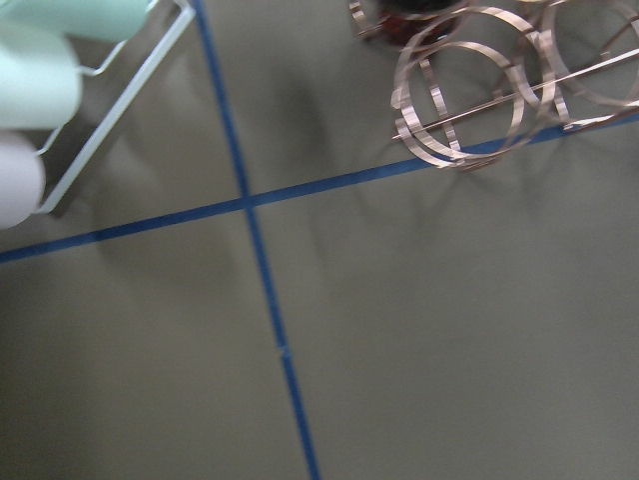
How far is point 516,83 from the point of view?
1.225 feet

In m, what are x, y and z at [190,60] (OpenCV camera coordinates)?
(-0.111, -0.156, 0.399)

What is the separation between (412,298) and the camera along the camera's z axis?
0.40 metres

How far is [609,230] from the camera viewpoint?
375mm

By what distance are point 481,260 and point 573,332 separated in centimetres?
9.6

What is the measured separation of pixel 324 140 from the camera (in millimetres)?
392

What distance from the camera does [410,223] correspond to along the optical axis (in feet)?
1.28

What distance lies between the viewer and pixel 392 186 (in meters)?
0.39

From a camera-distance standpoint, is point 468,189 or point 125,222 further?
point 125,222

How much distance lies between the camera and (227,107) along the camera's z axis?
0.40m

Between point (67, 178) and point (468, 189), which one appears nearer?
point (468, 189)

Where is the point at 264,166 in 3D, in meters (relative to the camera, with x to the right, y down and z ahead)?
(-0.048, -0.065, 0.399)

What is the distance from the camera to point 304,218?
39.9cm

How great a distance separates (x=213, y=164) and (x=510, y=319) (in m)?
0.28

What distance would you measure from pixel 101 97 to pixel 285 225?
0.20 m

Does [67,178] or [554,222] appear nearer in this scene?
[554,222]

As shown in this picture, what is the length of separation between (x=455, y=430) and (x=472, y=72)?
0.30 metres

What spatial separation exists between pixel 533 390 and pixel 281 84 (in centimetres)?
33.4

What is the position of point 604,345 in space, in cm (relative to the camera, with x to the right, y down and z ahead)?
(23.4, 8.5, 38.2)

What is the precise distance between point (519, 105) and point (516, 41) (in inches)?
1.99

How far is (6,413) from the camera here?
1.448ft
